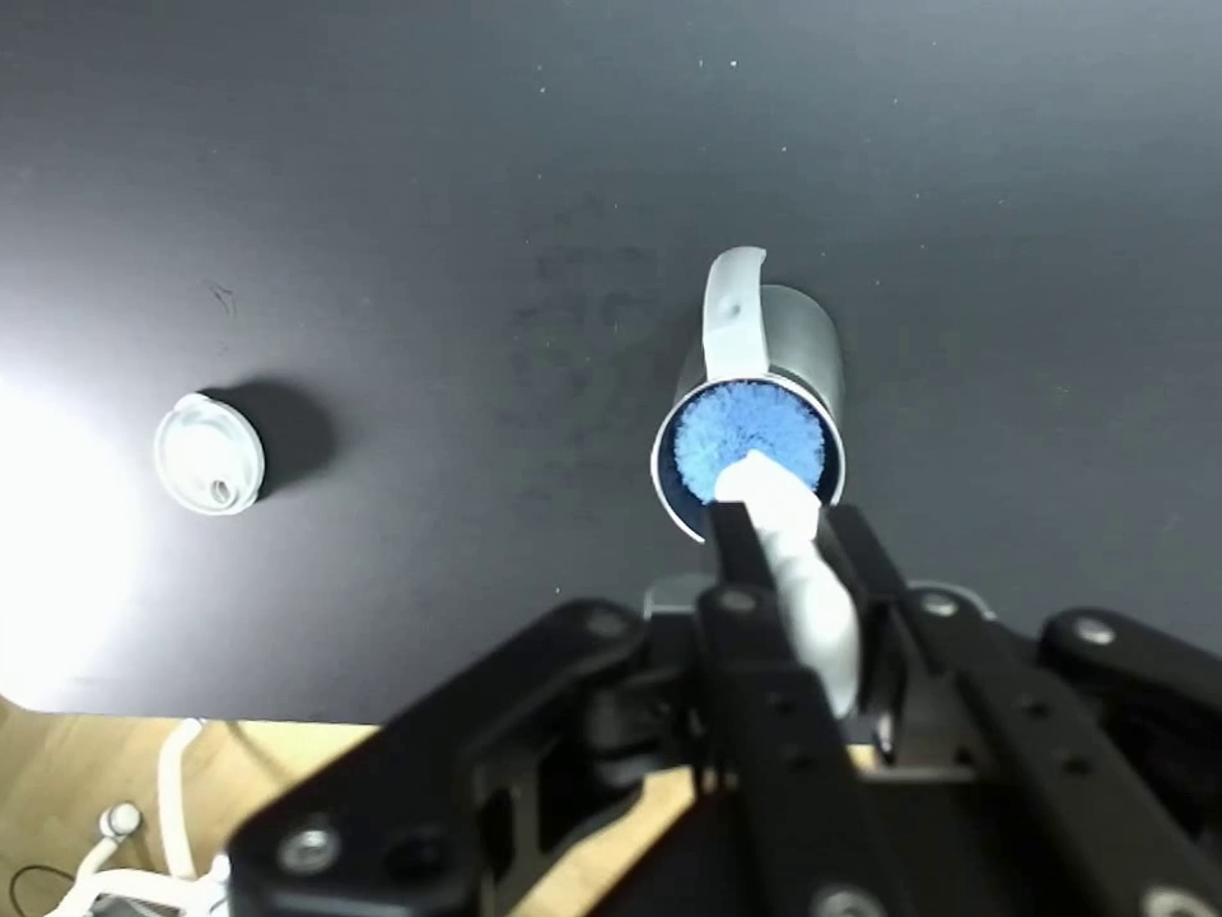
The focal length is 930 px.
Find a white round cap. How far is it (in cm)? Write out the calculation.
Position in the image: (209, 447)
Endpoints: (156, 436), (261, 478)
Span in the image = √((261 − 156)² + (478 − 436)²) = 113 px
Actual span ≈ 9.0 cm
Depth = focal length × actual span ÷ span in the image = 930 × 9.0 ÷ 113 = 74.1 cm
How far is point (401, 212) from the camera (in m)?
0.635
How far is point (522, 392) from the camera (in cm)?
66.2
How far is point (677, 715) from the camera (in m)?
0.122
